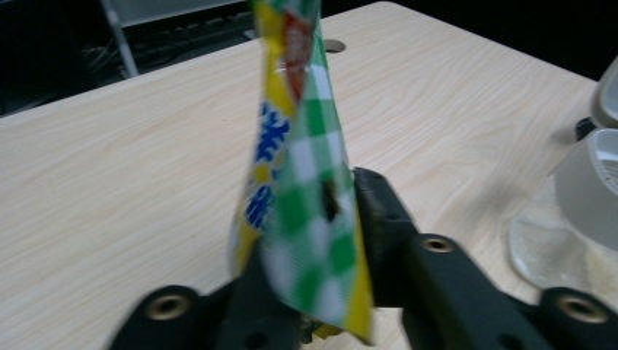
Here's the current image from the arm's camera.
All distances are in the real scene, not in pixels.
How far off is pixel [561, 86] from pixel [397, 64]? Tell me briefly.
Close to 23.7 centimeters.
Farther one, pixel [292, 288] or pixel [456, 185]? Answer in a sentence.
The farther one is pixel [456, 185].
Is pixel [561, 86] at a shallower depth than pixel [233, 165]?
No.
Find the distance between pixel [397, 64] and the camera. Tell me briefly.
46.5 centimeters.
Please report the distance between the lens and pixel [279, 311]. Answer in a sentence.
Pixel [279, 311] sits about 5.6 centimeters away.
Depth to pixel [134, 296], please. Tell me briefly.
Approximately 21.8 centimeters.
